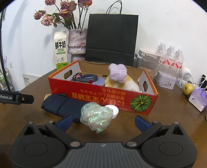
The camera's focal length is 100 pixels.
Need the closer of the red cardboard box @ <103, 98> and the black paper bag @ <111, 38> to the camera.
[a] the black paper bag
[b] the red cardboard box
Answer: b
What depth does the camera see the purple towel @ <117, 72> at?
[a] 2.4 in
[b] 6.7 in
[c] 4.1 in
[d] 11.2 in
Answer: d
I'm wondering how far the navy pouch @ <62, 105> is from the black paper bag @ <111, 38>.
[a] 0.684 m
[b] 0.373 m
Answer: b
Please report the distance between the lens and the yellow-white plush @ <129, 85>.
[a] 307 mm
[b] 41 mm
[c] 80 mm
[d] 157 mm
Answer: a
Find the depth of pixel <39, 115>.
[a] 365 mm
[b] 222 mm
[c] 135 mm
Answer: b
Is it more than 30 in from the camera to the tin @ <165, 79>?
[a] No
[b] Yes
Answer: a
